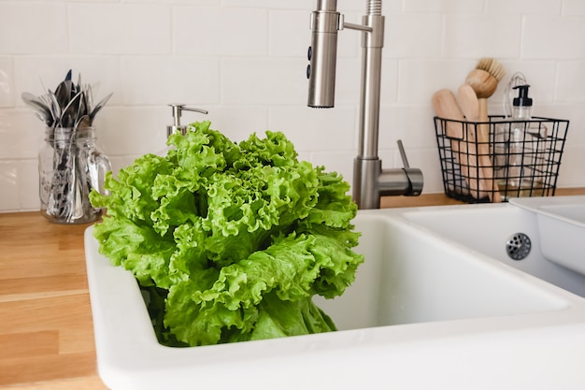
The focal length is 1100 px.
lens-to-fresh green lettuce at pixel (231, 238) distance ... 1.20 m
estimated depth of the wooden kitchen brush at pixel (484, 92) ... 1.85 m
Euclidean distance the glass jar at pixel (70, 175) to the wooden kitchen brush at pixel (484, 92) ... 0.71 m
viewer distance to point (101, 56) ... 1.71 m
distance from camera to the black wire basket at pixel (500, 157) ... 1.84 m
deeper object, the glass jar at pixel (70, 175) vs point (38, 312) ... The glass jar at pixel (70, 175)
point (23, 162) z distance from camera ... 1.71 m
